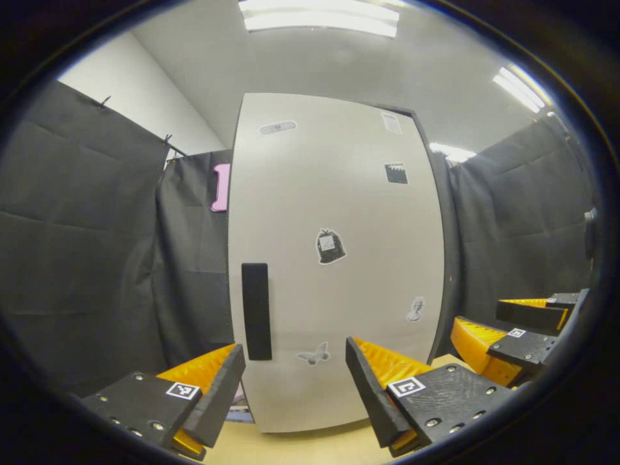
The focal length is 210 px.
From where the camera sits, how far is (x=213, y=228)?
3.257 ft

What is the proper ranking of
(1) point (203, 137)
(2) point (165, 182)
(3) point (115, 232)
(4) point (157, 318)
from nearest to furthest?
(3) point (115, 232) < (4) point (157, 318) < (2) point (165, 182) < (1) point (203, 137)

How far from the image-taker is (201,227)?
0.981 m

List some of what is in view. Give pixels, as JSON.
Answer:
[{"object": "light wooden counter", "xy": [293, 445]}, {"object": "cabinet door", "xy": [335, 258]}]

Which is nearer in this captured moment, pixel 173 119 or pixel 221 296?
pixel 221 296

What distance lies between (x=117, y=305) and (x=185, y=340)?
0.420 m

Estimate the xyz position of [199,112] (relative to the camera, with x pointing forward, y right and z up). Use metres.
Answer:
(1.807, -1.261, 1.660)

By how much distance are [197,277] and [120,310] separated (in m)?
0.468

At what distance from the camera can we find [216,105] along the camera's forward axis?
178.0cm

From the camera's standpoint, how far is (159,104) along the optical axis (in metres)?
1.112

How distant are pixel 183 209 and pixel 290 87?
175.2cm

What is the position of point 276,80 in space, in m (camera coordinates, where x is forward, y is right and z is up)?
(1.504, -0.265, 1.722)

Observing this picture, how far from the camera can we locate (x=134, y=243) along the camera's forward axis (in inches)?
29.98

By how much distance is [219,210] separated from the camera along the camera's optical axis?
3.377 ft

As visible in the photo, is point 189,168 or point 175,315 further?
point 189,168

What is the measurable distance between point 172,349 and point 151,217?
2.812ft

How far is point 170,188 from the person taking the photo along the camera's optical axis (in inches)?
39.42

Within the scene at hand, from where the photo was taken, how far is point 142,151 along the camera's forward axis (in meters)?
0.809
